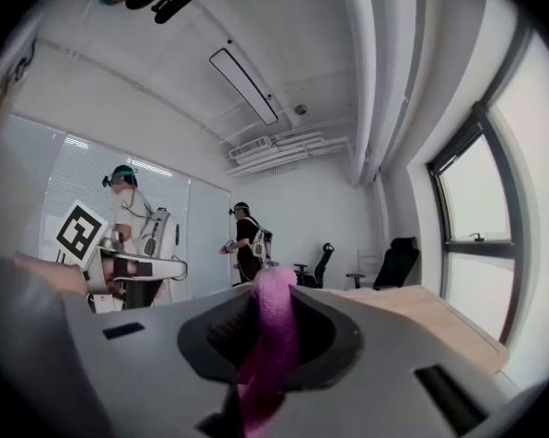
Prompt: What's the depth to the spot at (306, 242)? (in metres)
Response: 2.590 m or so.

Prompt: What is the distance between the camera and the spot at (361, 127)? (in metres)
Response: The camera is 0.965 m from the spot at (361, 127).

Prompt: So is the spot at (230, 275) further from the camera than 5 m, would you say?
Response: no

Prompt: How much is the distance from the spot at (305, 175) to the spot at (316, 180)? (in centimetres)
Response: It comes to 26.3 cm.

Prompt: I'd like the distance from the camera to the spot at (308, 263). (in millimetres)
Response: Roughly 2508 mm.

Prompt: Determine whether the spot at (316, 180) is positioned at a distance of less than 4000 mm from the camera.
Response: yes

